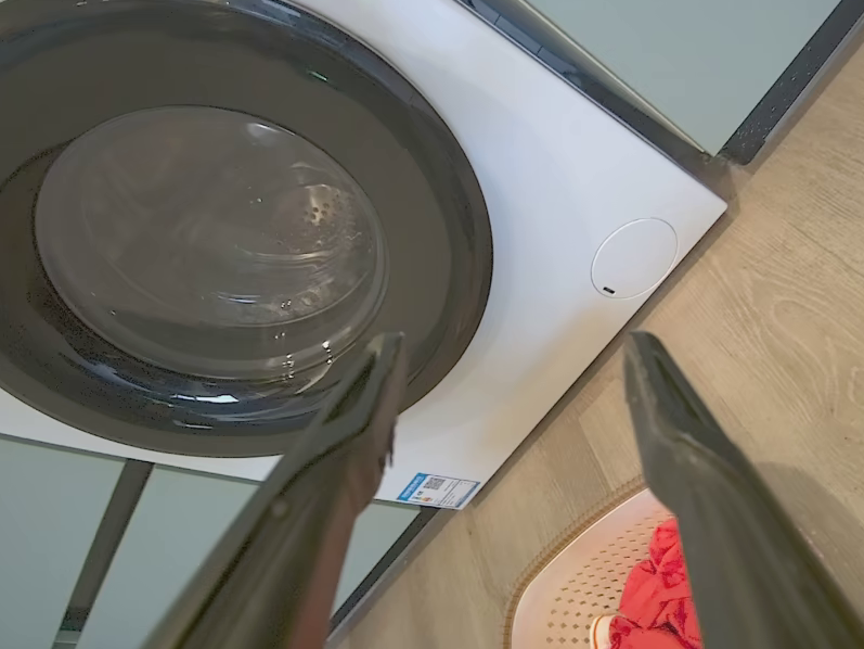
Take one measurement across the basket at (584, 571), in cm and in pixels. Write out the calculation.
Physical size: about 7.6 cm
Edge pixels: (555, 554), (620, 593)
Apparent size = sqrt((620 - 555)^2 + (593 - 554)^2) = 76 px
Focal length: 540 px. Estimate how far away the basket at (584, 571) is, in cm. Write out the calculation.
Distance = focal length * physical size / apparent size = 540 * 7.6 / 76 = 54.0 cm
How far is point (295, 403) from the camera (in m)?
0.601
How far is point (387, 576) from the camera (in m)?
0.993
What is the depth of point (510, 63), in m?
0.482
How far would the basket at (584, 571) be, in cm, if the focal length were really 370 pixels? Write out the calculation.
Distance = focal length * physical size / apparent size = 370 * 7.6 / 76 = 37.0 cm
